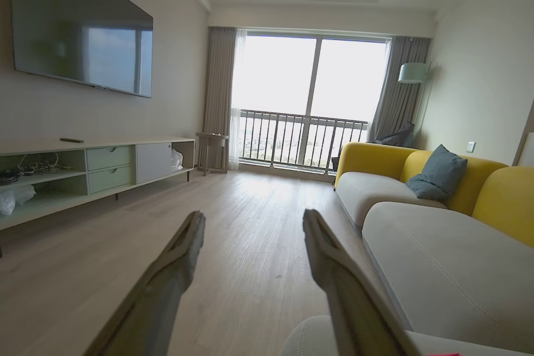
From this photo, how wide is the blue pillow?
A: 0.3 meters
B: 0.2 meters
A: 0.3 meters
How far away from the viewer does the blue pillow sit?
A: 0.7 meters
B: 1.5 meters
B: 1.5 meters
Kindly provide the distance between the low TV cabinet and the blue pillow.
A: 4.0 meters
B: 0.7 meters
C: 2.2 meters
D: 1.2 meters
C: 2.2 meters
